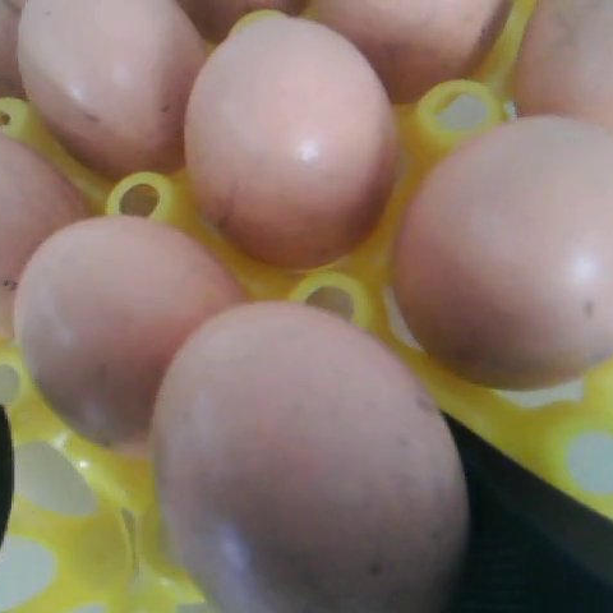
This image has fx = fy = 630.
(1) Where in the image do you see the tray, and how far from the camera (in centimetres)? Format: JSON
Solution: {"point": [64, 474], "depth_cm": 14}
